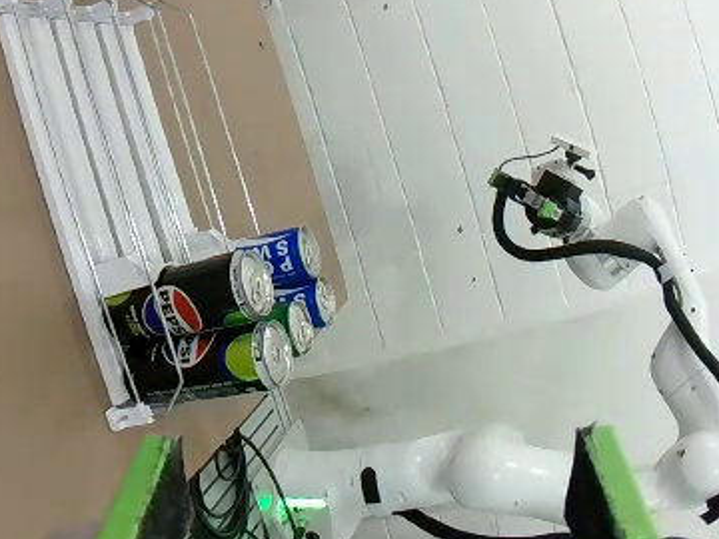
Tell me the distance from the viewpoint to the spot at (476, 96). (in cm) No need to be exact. 192cm
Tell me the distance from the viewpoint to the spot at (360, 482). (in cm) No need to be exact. 108cm
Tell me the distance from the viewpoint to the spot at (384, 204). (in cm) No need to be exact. 204cm
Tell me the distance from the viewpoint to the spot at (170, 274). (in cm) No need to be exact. 56cm
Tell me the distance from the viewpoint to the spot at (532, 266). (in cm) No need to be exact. 196cm
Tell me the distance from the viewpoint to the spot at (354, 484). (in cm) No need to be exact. 108cm
